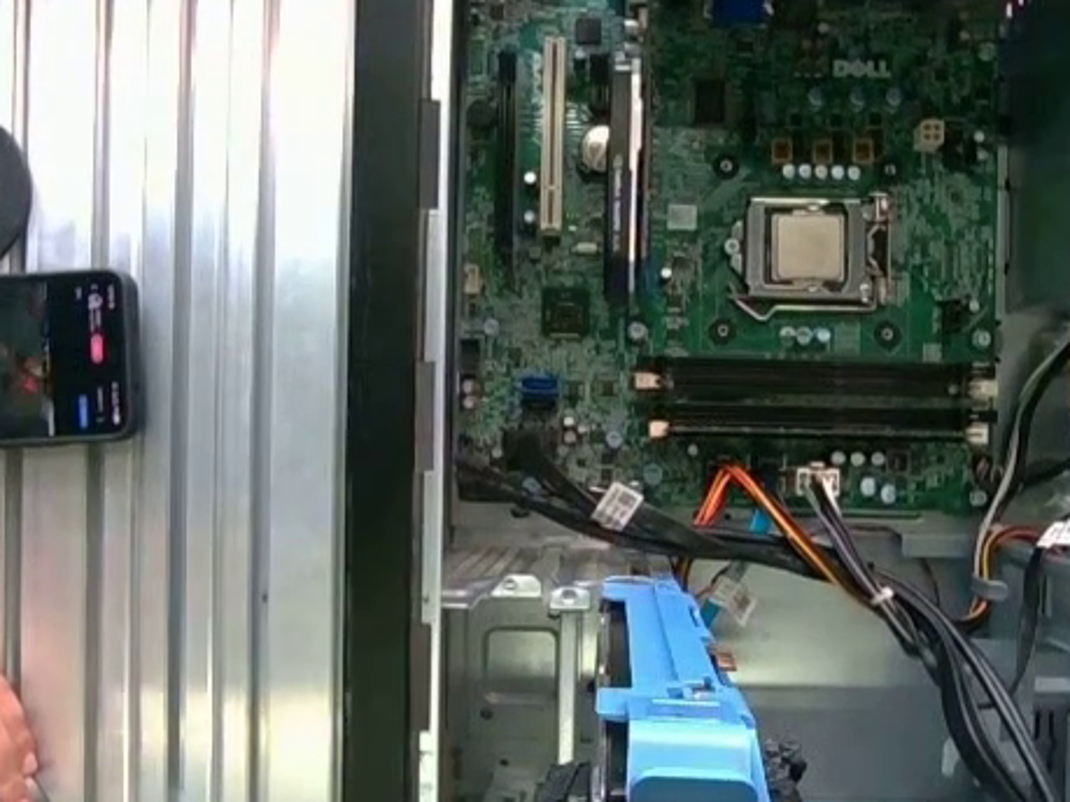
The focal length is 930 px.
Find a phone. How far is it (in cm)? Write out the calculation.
Position in the image: (22, 360)
Endpoints: (1, 275), (5, 443)
Span in pixels = √((5 − 1)² + (443 − 275)²) = 168 px
True span ≈ 7.8 cm
Depth = focal length × true span / span in pixels = 930 × 7.8 / 168 = 43.2 cm
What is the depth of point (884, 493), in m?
0.411
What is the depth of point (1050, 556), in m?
0.352
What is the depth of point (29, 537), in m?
0.435
